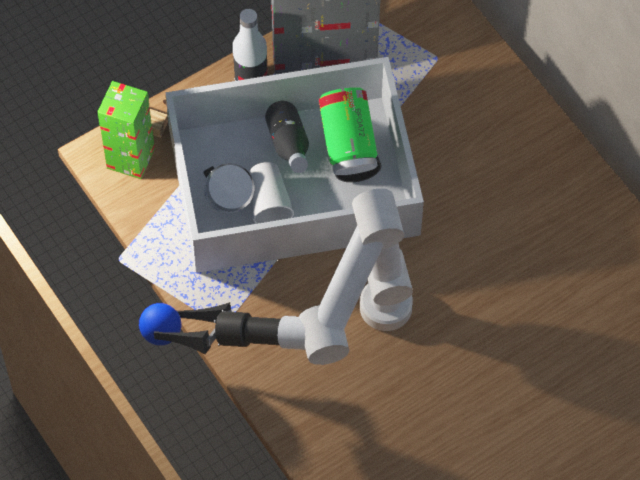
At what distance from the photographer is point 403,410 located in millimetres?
3836

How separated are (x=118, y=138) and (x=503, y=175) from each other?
688 millimetres

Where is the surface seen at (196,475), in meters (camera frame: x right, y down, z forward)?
(-0.254, 0.484, 4.676)

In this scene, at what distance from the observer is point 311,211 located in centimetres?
401.3

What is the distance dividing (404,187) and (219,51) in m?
1.254

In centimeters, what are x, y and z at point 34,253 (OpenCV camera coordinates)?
(-61.8, 2.9, 492.0)

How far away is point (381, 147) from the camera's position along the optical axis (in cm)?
407.6

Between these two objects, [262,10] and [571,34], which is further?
[262,10]

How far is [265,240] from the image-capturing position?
3.902 metres

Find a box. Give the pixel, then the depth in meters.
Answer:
[126, 130], 3.907 meters

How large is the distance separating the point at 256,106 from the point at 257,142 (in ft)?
0.213

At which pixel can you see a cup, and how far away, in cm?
(269,194), 395.1 cm

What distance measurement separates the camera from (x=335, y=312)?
143.74 inches

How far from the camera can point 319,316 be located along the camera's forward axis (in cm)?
366.4

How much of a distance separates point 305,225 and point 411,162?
21.7cm

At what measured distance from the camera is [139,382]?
4.775 m

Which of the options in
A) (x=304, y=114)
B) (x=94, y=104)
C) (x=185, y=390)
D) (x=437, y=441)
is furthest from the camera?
(x=94, y=104)

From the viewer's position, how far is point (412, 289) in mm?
3809

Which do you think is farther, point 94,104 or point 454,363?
point 94,104
